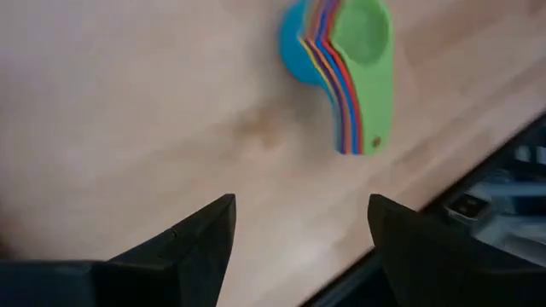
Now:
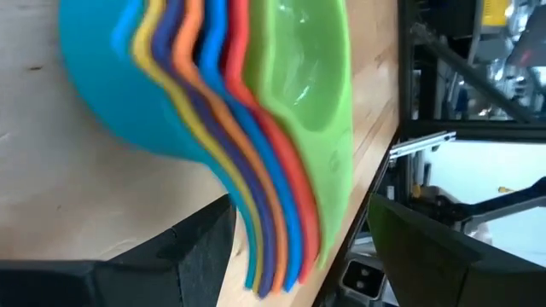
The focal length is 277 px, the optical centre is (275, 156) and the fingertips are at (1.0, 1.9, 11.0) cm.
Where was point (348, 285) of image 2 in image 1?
[452, 208]
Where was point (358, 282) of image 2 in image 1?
[461, 207]
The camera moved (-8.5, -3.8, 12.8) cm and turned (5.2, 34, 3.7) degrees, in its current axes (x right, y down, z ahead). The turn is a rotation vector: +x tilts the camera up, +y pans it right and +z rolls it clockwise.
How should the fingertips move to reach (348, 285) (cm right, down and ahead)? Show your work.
In image 1: (452, 208)
Lens distortion: small
Corrected for the turn = (452, 208) rotated by (-5.2, -34, -3.7) degrees = (273, 219)
Shift in x = 273 - 348 = -75 px
Pixels from centre = 273 - 275 = -2 px
Depth = (focal length * move right - pixels from centre * move ahead) / shift = (277 * (-8.5) - (-2) * 12.8) / (-75) = (-2354.5 - (-25.6)) / (-75) = -2328.9 / (-75) = 31.1 cm
Right of the camera = (x - centre x) * depth / focal length = (348 - 275) * 31.1 / 277 = 8.2 cm
Down from the camera = (y - centre y) * depth / focal length = (285 - 156) * 31.1 / 277 = 14.5 cm
From the fingertips = (right, down, depth) - fingertips = (8.2, 14.5, 31.1) - (1.0, 1.9, 11.0) = (7.2, 12.6, 20.1) cm
Between the fingers? no
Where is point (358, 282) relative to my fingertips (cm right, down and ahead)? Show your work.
In image 1: (461, 207)
Lens distortion: small
Corrected for the turn = (461, 207) rotated by (-5.2, -34, -3.7) degrees = (279, 217)
Shift in x = 279 - 358 = -79 px
Pixels from centre = 279 - 275 = 4 px
Depth = (focal length * move right - pixels from centre * move ahead) / shift = (277 * (-8.5) - 4 * 12.8) / (-79) = (-2354.5 - 51.2) / (-79) = -2405.7 / (-79) = 30.5 cm
Right of the camera ~ 9.2 cm
Down from the camera ~ 14.0 cm
From the fingertips = (right, down, depth) - fingertips = (9.2, 14.0, 30.5) - (1.0, 1.9, 11.0) = (8.2, 12.1, 19.5) cm
Between the fingers? no
